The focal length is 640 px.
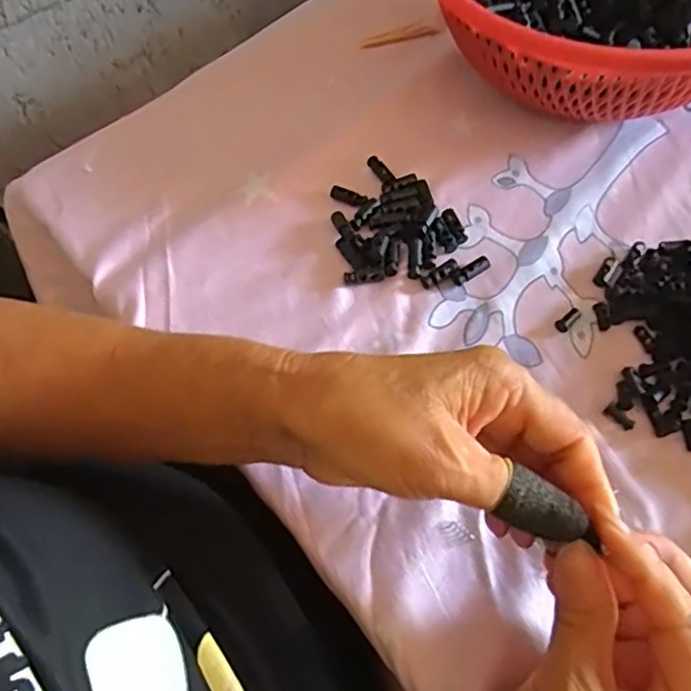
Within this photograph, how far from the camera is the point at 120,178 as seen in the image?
44.6 cm

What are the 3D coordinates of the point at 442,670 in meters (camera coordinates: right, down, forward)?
(0.044, 0.148, 0.288)

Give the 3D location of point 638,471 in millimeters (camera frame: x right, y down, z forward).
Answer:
(151, 65, 329)

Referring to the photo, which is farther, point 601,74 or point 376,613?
point 601,74

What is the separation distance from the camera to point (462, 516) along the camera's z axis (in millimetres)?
321

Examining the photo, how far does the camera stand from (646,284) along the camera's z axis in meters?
0.371

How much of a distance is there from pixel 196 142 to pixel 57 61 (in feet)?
1.132

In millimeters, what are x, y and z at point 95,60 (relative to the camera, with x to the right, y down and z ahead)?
(-276, -316, 702)

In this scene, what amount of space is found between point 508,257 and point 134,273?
0.235m

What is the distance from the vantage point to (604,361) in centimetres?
36.0

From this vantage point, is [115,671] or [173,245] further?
[173,245]

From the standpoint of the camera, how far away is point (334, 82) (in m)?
0.479

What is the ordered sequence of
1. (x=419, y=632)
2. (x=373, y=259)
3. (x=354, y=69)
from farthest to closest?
(x=354, y=69) > (x=373, y=259) > (x=419, y=632)

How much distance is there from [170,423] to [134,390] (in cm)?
2.0

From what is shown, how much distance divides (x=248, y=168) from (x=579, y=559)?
319 millimetres

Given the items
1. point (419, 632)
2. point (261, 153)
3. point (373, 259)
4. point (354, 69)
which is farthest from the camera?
point (354, 69)

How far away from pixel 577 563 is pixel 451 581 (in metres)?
0.084

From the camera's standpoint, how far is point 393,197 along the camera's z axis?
16.43 inches

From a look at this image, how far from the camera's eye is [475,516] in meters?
0.320

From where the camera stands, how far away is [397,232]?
406 millimetres

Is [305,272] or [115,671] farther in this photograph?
[305,272]

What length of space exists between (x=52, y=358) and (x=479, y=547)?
0.220 metres

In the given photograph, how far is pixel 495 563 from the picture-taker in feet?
1.016
